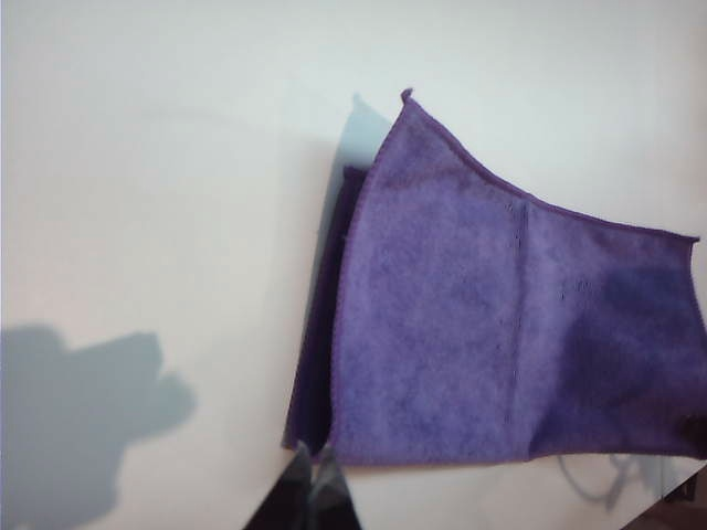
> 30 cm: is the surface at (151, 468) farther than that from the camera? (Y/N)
N
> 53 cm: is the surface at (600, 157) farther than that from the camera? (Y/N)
N
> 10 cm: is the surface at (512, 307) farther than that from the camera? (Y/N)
Y
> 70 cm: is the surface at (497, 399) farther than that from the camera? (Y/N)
N
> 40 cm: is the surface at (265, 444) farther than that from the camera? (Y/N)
N
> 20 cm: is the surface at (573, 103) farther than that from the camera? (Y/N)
Y
